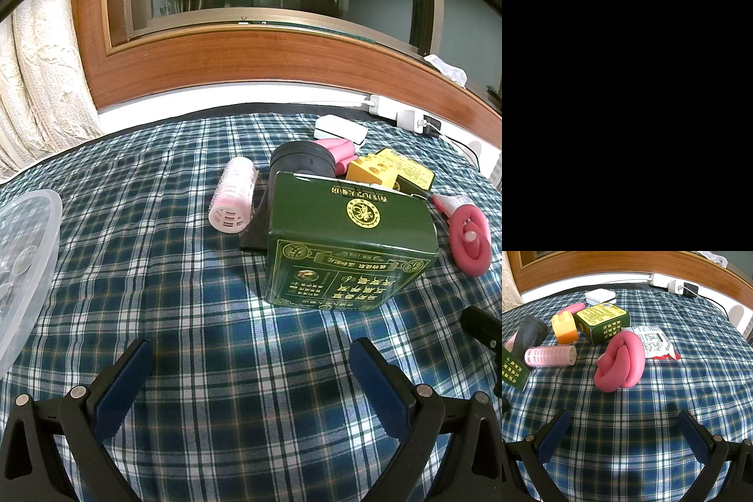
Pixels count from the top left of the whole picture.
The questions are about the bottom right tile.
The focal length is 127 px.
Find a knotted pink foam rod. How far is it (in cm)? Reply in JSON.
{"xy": [620, 361], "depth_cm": 11.4}
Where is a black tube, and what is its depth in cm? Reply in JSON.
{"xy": [530, 334], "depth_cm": 14.3}
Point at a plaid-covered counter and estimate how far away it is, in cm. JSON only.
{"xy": [664, 398], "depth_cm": 12.3}
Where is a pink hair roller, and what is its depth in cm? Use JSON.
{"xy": [550, 355], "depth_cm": 12.9}
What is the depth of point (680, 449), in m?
0.092
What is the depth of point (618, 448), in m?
0.096
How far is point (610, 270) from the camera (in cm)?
30.8
